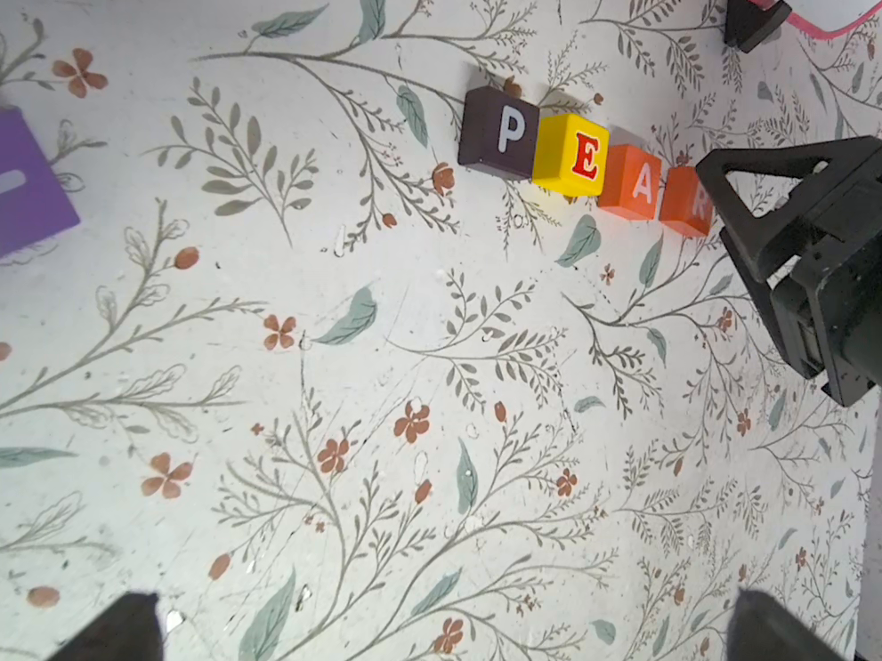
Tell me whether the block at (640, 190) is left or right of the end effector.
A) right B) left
A)
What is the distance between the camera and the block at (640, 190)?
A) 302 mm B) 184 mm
A)
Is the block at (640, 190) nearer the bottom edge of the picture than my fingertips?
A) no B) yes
A)
